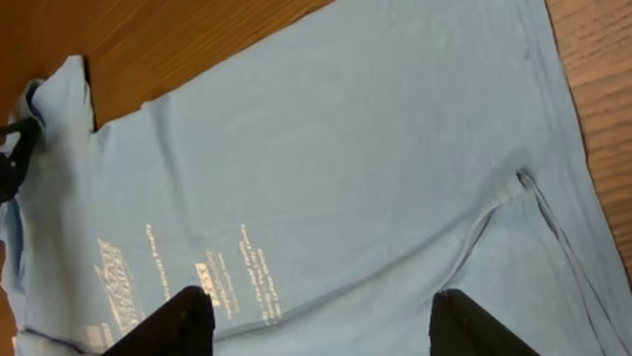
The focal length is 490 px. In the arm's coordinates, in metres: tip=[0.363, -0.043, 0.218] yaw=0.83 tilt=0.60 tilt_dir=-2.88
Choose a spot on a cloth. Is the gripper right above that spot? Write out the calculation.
Cloth: pixel (351, 175)
Going straight down, the gripper lands at: (512, 157)
Gap right in the image ≈ -0.109 m
Gap up in the image ≈ -0.023 m
Image right, in the arm's axes = (cos(yaw), sin(yaw)) = (cos(0.83), sin(0.83)) = (0.675, 0.738)
Image up, in the arm's axes = (-sin(yaw), cos(yaw)) = (-0.738, 0.675)
Move = gap right × image right + gap up × image up = -0.109 × (0.675, 0.738) + (-0.023) × (-0.738, 0.675) = (-0.057, -0.096) m
Goal = tip + move = (0.363, -0.043) + (-0.057, -0.096) = (0.306, -0.139) m
Distance to move = √((-0.057)² + (-0.096)²) = 0.112 m
Lined up (within 0.02 m)? 0.112 ≥ 0.02, so no
